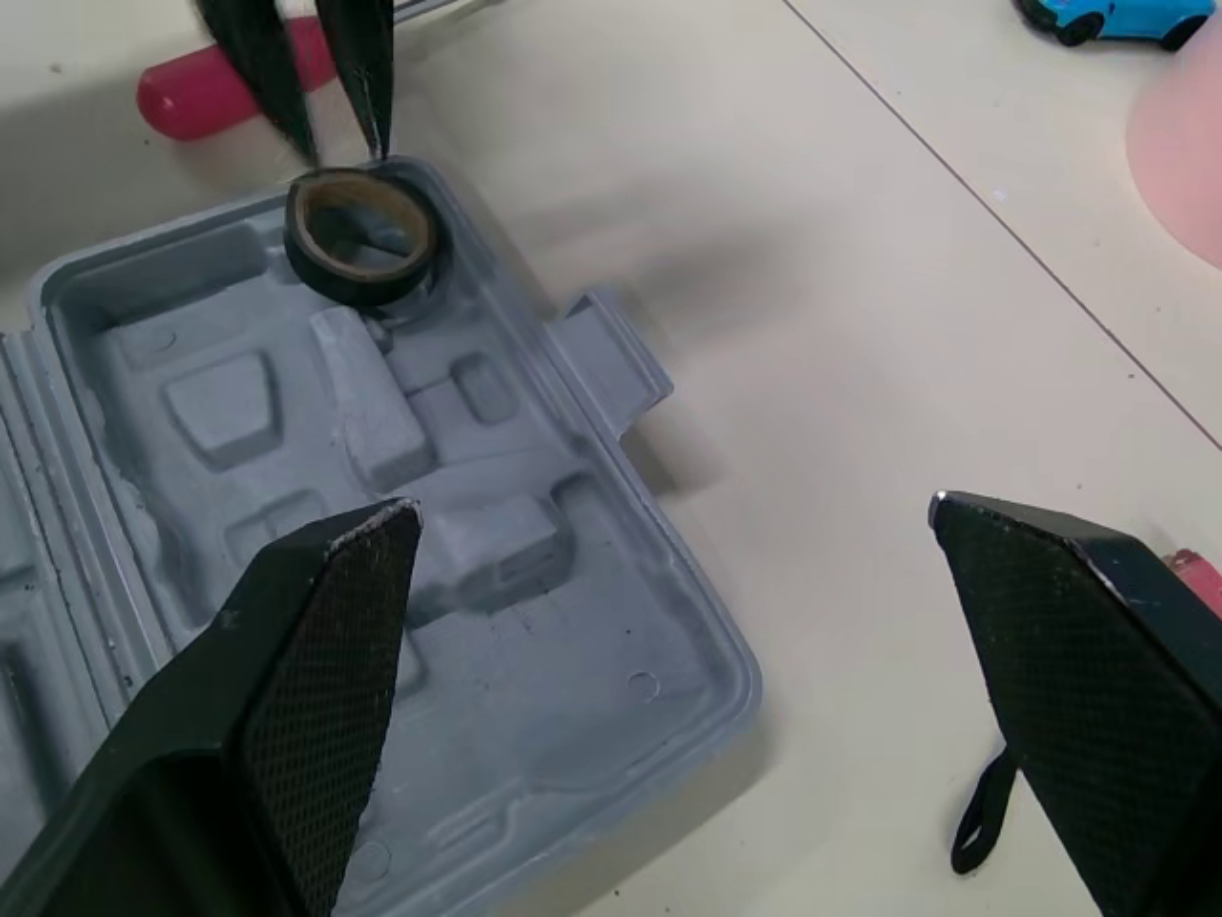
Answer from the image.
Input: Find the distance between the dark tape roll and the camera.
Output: Looks like 0.223 m.
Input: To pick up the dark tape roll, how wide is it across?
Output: About 0.044 m.
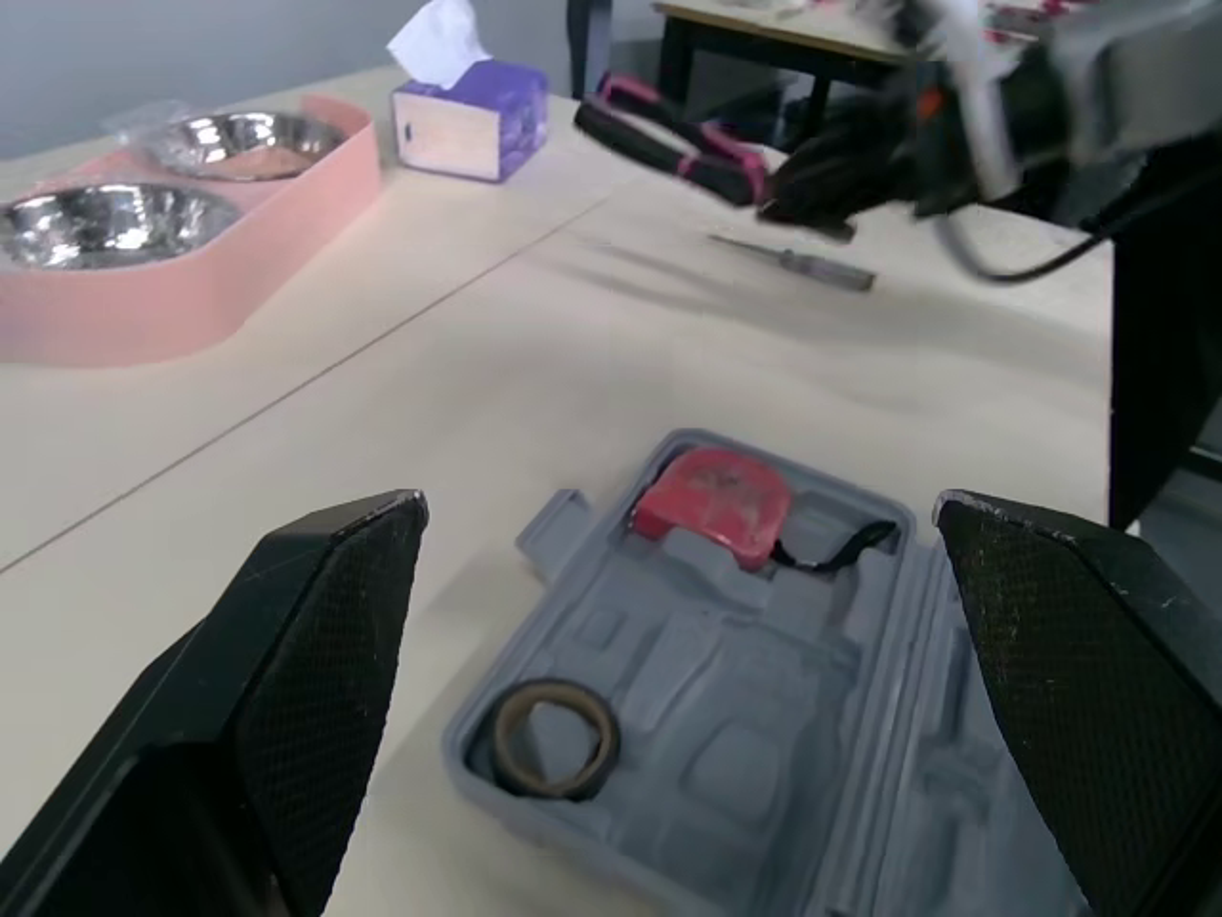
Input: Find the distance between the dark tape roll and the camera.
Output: Looks like 0.253 m.
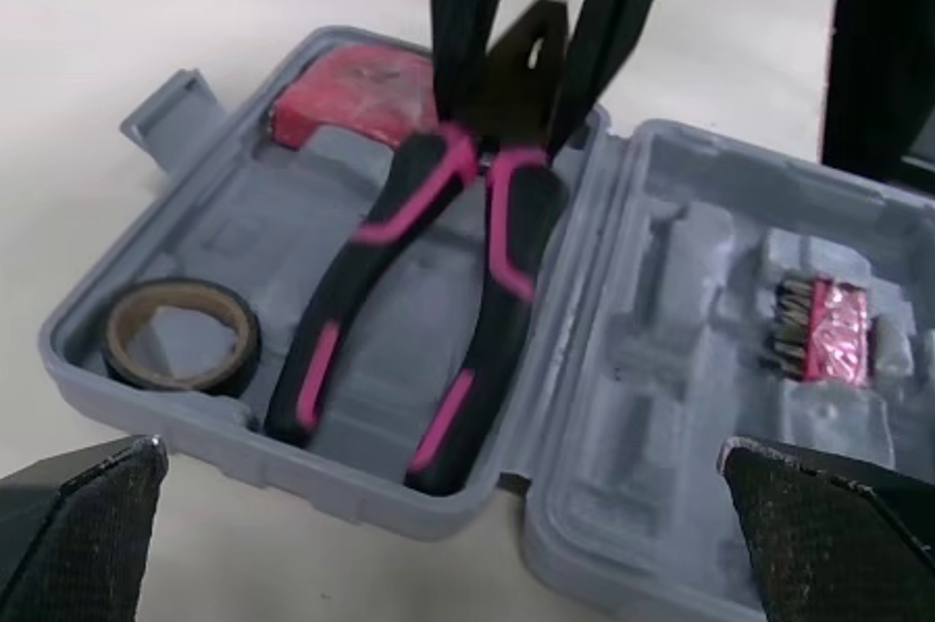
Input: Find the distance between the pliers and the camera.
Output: Looks like 0.236 m.
